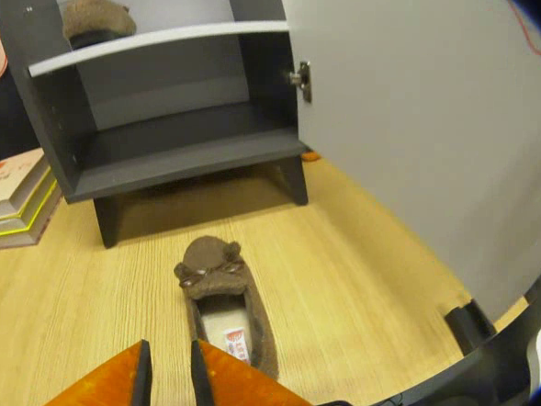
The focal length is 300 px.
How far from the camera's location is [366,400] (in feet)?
0.79

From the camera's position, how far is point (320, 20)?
267 millimetres

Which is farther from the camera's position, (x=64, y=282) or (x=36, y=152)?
(x=36, y=152)

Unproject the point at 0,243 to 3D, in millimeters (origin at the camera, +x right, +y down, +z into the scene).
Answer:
(-496, 85, 391)

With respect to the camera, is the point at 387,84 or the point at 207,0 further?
the point at 207,0

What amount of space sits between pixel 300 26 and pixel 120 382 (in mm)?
400

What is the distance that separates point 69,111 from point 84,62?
19.2 centimetres

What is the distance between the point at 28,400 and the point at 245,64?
75.8 cm

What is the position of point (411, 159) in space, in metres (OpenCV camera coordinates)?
(0.132, -0.045, 0.250)

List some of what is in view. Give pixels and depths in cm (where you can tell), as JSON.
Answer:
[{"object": "brown slipper", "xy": [222, 298]}, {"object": "wooden table", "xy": [28, 310], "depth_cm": 29.5}, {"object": "shoe cabinet", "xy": [156, 145], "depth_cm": 46.9}, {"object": "small dark block", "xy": [469, 326]}]

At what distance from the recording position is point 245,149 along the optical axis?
1.439 ft

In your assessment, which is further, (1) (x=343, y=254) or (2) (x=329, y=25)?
(1) (x=343, y=254)

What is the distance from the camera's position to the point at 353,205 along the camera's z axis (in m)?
0.52

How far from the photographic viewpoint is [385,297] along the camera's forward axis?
1.174ft

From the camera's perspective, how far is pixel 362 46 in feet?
0.77

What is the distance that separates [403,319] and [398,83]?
295 millimetres

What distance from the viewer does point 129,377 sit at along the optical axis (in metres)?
0.09

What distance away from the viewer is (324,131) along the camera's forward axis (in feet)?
1.21
